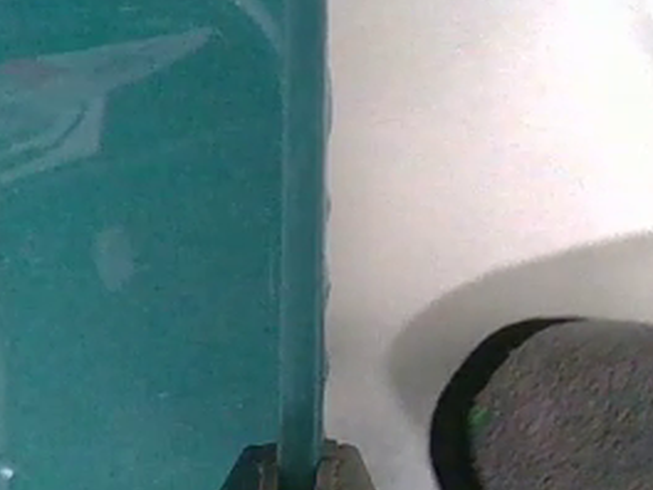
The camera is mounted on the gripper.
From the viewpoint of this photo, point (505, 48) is 23.8 centimeters away.
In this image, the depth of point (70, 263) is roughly 20.8 centimeters.
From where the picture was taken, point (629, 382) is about 19.0 centimeters away.
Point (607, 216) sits 23.3 centimeters from the camera.
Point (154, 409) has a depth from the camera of 20.2 centimeters.
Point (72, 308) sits 20.7 centimeters from the camera.
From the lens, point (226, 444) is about 19.9 centimeters away.
